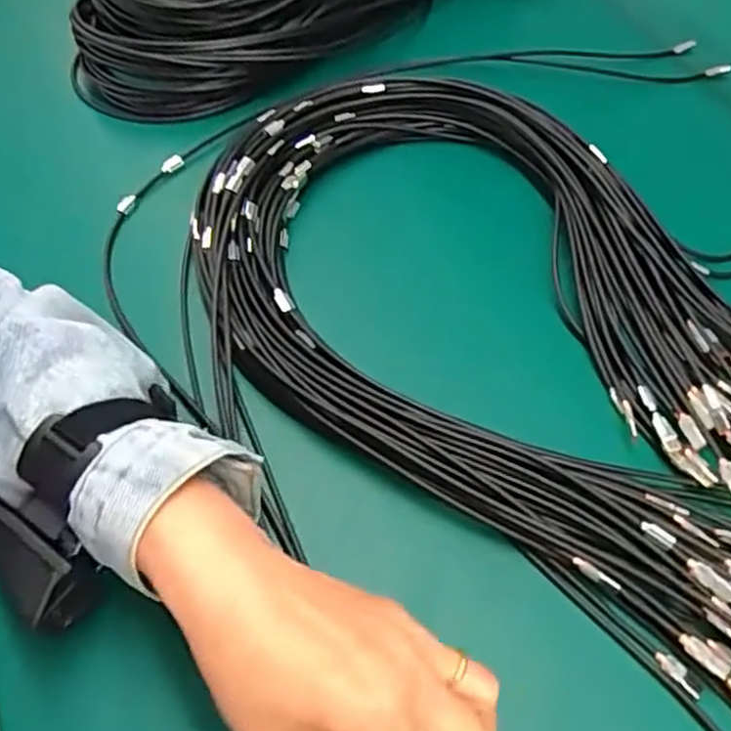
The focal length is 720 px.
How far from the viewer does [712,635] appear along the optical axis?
13.39 inches

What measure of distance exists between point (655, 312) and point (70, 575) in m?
0.359

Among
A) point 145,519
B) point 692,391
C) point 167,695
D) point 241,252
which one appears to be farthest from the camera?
point 241,252

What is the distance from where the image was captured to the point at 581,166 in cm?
48.6

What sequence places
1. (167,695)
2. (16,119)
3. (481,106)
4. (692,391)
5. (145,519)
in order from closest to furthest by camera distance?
1. (145,519)
2. (167,695)
3. (692,391)
4. (481,106)
5. (16,119)

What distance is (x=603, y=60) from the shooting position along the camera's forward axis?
0.614 meters

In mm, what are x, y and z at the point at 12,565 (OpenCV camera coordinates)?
(-154, 87, 335)

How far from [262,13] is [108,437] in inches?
16.68

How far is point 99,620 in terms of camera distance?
13.62 inches

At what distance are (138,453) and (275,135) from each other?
0.300 m

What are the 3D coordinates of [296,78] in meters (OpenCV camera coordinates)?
(-0.055, -0.231, 0.572)

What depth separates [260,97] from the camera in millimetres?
573

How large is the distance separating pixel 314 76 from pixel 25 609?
43.4 cm

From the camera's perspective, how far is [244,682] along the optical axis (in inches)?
10.40

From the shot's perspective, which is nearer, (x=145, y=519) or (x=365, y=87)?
(x=145, y=519)

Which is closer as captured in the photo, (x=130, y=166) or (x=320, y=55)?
(x=320, y=55)

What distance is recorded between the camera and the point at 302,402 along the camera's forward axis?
0.404m

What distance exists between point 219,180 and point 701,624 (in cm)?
39.3

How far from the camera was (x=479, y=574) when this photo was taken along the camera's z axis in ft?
1.310

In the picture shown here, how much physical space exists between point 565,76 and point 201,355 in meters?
0.407

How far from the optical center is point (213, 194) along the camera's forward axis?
48.7cm

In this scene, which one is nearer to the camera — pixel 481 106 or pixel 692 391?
pixel 692 391

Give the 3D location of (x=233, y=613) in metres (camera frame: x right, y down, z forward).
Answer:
(-0.047, 0.090, 0.271)
